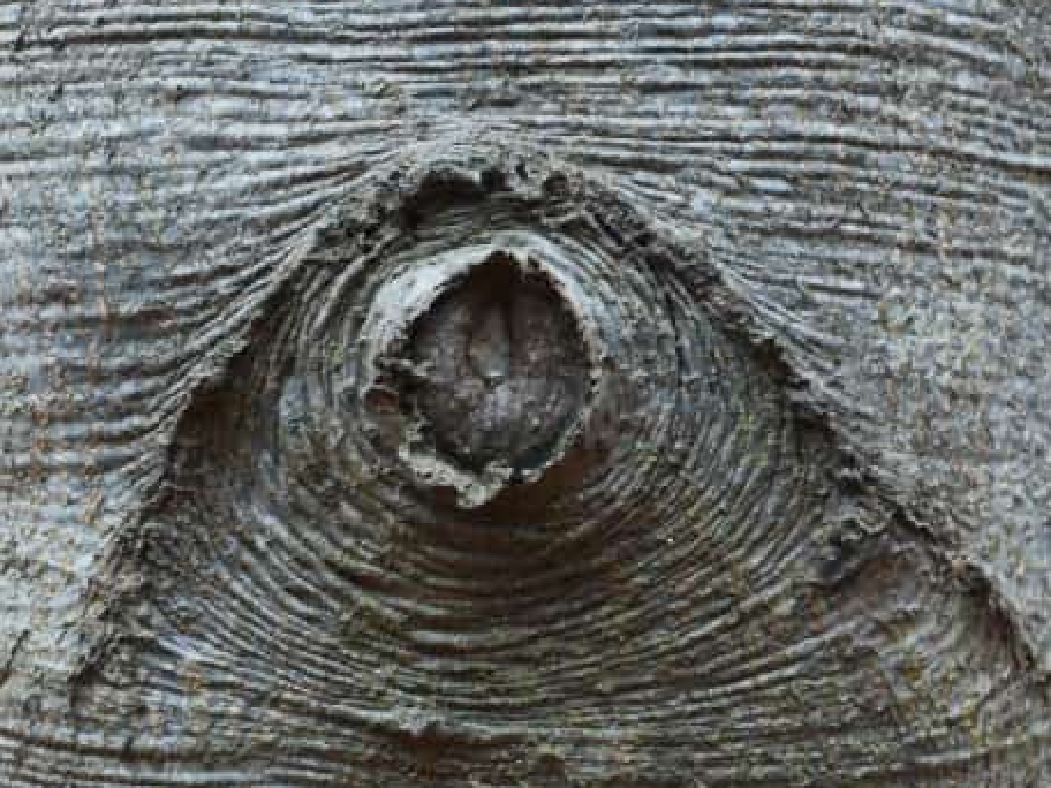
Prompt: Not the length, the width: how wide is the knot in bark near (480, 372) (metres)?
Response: 0.038

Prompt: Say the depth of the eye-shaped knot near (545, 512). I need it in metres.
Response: 0.406

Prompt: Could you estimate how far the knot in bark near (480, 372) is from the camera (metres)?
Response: 0.408

